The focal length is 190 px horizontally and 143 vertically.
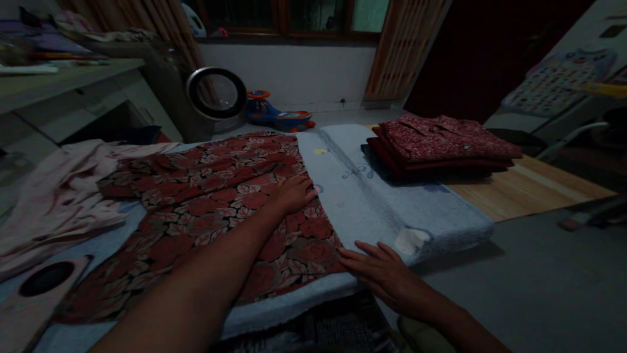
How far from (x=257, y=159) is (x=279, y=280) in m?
0.427

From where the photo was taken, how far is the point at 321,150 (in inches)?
26.86

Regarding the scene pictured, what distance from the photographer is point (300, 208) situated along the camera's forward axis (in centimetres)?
44.2

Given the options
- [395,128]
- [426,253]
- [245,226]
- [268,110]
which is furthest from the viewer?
[268,110]

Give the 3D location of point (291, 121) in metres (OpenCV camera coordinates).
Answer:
(-0.221, -0.724, 1.821)

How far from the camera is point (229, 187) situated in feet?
1.645

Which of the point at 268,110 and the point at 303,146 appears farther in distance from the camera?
the point at 268,110

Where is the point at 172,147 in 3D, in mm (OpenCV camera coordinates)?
(-489, -135, 649)

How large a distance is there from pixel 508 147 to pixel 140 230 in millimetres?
833

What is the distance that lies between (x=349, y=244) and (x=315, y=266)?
84mm

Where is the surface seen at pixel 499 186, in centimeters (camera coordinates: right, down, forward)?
(50.0, 3.5, 51.6)

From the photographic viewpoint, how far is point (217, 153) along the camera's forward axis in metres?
0.641

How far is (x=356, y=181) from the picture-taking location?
53.3 cm

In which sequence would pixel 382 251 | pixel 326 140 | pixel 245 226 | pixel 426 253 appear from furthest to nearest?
pixel 326 140
pixel 426 253
pixel 382 251
pixel 245 226

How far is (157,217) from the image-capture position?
0.424 metres

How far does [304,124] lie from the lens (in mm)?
1857

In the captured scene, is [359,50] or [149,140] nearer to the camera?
[149,140]

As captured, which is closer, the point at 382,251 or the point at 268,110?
the point at 382,251

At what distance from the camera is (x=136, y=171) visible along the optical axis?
50.1cm

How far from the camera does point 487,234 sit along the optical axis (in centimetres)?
41.6

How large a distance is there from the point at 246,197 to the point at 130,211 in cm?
25.3

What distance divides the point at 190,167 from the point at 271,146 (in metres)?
0.263

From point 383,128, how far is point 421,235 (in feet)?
1.172
